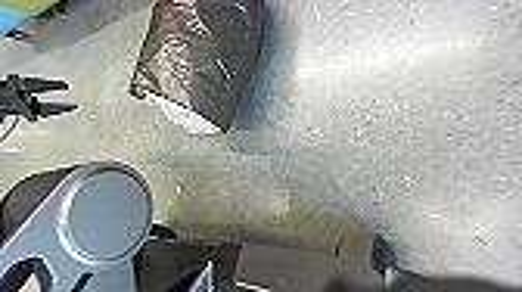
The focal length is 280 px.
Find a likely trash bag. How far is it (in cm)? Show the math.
Position in the image: (203, 45)
Endpoints: (144, 41), (251, 74)
Apparent span = √((251 - 144)² + (74 - 41)²) = 112 px
Real span ≈ 21.7 cm
Depth = focal length × real span / apparent span = 280 × 21.7 / 112 = 54.2 cm
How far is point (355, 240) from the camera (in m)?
0.444
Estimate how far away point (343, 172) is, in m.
0.551
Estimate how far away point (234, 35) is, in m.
0.548
